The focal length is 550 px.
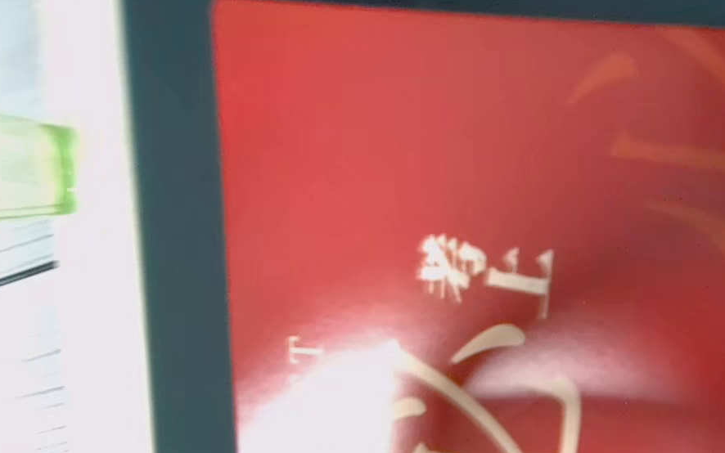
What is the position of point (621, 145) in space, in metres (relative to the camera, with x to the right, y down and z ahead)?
(0.034, -0.010, 0.068)

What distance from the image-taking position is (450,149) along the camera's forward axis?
7.8 centimetres

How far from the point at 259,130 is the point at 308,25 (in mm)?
16

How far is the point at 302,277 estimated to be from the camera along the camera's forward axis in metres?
0.090

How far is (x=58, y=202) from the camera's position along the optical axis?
1.506 feet

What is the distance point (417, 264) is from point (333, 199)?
0.015 m

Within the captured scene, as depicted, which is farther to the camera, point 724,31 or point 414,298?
point 414,298

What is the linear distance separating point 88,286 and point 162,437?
0.403m

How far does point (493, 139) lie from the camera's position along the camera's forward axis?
7.5 cm

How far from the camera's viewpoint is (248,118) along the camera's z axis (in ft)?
0.291

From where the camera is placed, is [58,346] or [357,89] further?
[58,346]

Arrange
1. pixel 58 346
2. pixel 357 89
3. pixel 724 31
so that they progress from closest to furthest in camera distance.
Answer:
pixel 724 31
pixel 357 89
pixel 58 346

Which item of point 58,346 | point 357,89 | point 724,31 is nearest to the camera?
point 724,31

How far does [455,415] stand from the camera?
0.272ft

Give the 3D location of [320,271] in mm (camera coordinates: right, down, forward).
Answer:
(-6, 7, 89)

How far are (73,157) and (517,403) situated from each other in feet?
1.444

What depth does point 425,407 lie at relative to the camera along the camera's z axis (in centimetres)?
8.6

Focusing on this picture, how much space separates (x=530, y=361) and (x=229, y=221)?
0.164 ft

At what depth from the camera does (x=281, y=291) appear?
9.2 cm

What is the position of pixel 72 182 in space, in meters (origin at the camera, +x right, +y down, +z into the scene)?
(-0.193, -0.026, 0.460)

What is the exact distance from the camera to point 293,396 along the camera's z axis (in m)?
0.096
